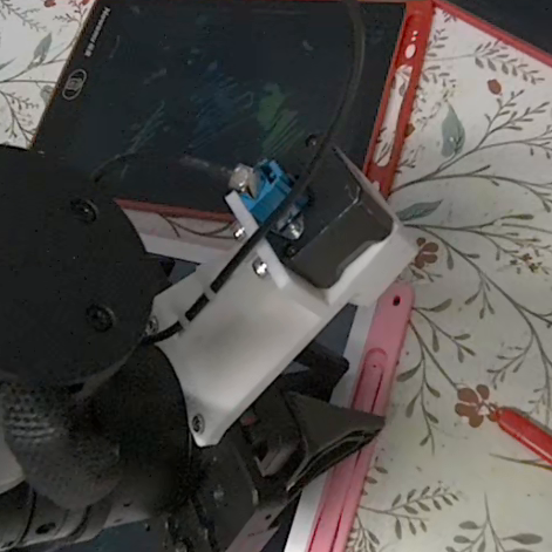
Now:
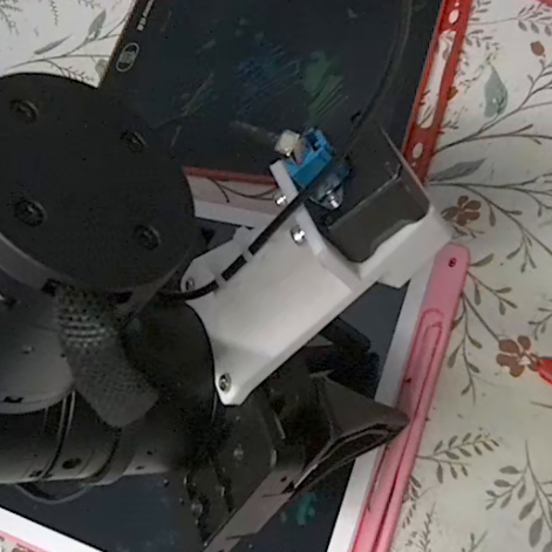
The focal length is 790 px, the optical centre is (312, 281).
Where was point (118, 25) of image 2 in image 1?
[65, 49]
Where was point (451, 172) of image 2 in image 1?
[409, 213]
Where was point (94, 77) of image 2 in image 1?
[39, 106]
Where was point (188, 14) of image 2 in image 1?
[137, 40]
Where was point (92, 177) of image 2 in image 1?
[26, 263]
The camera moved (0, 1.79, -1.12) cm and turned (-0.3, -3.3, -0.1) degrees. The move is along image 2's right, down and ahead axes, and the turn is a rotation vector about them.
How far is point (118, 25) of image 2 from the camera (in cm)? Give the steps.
In image 1: (65, 49)
Lens distortion: small, but non-square pixels can throw off triangulation
Estimated depth ≈ 52.1 cm
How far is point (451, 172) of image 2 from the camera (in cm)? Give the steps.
In image 1: (409, 213)
Lens distortion: small, but non-square pixels can throw off triangulation
Estimated depth ≈ 39.6 cm
